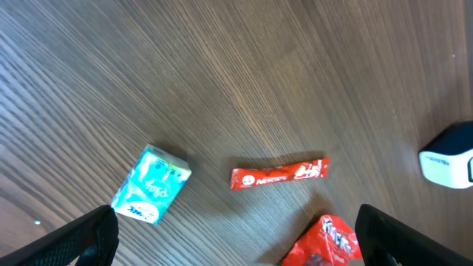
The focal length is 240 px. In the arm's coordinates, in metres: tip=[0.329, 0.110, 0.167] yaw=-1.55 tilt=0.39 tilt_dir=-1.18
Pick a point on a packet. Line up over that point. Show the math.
Packet: at (160, 173)
Going straight down, the gripper lands at: (175, 114)
Gap right in the image ≈ -0.022 m
Gap up in the image ≈ -0.052 m
Image right, in the arm's axes = (cos(yaw), sin(yaw)) = (cos(-1.55), sin(-1.55)) = (0.021, -1.000)
Image up, in the arm's axes = (-sin(yaw), cos(yaw)) = (1.000, 0.021)
Move = gap right · image right + gap up · image up = -0.022 · (0.021, -1.000) + (-0.052) · (1.000, 0.021) = (-0.052, 0.021) m
New position = tip + move = (0.329, 0.110) + (-0.052, 0.021) = (0.277, 0.131) m
Distance to move = √((-0.052)² + 0.021²) = 0.056 m
Lined up before moving (within 0.02 m)? 0.056 ≥ 0.02, so no
